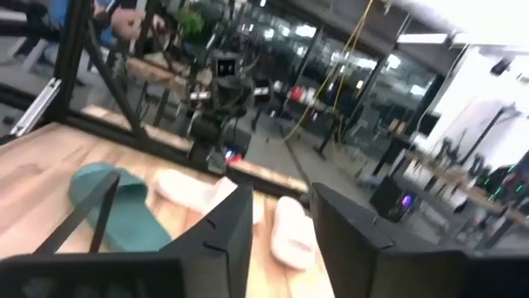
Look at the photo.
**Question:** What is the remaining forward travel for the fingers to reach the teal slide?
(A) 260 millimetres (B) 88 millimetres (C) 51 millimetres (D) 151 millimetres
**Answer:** A

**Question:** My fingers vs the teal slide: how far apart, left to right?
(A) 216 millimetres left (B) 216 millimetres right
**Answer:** A

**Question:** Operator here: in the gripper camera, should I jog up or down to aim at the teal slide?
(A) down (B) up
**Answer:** A

